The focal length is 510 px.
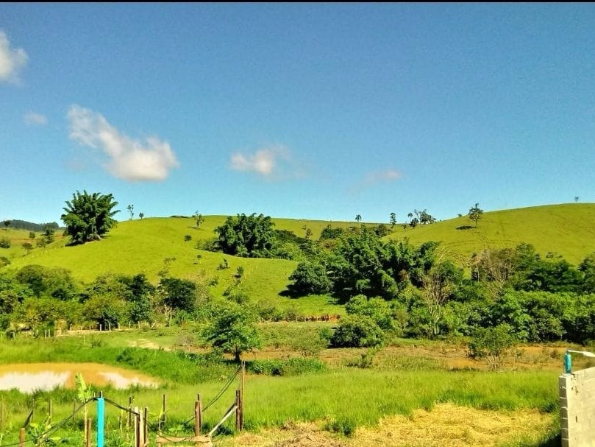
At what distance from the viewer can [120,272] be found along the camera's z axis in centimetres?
6812

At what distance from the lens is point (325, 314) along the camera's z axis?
54.3 meters

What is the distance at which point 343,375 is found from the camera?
70.5ft

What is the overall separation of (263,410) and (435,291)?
3766 cm

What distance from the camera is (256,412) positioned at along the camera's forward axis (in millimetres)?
15688

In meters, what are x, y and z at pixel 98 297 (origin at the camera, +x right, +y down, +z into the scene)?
(-19.51, 7.29, 48.40)

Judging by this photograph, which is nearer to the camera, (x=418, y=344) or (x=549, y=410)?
(x=549, y=410)

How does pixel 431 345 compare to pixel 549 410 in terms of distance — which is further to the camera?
pixel 431 345

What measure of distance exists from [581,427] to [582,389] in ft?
2.25

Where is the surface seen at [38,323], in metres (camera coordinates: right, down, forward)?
(-21.04, 8.15, 39.85)

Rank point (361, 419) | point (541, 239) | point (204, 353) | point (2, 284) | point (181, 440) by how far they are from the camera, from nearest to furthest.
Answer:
point (181, 440)
point (361, 419)
point (204, 353)
point (2, 284)
point (541, 239)

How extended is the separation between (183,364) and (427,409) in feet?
49.5

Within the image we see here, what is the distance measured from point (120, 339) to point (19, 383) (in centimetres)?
1438

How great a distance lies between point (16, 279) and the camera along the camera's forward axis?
174ft

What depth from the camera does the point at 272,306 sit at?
5357 cm

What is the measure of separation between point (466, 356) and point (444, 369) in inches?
228

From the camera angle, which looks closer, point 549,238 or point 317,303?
point 317,303

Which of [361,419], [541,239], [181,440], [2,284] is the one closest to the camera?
[181,440]

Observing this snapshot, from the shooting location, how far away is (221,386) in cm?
2181

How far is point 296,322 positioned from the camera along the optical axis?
48530 mm

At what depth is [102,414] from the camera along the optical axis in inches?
350

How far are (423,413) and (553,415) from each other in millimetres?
3483

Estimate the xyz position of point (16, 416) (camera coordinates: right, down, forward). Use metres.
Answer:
(-9.91, 6.81, 17.23)
